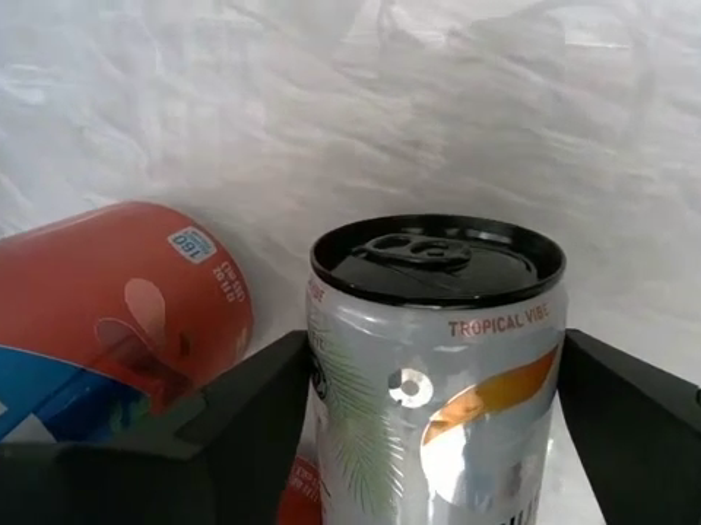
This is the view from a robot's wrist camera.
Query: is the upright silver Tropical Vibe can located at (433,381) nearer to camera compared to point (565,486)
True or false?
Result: true
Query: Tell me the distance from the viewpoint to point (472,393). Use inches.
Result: 3.3 in
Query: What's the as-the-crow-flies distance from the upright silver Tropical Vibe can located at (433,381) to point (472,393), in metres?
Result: 0.007 m
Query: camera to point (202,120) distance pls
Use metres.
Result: 0.137 m
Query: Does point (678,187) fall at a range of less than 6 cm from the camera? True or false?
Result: false
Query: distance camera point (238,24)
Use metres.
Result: 0.124 m
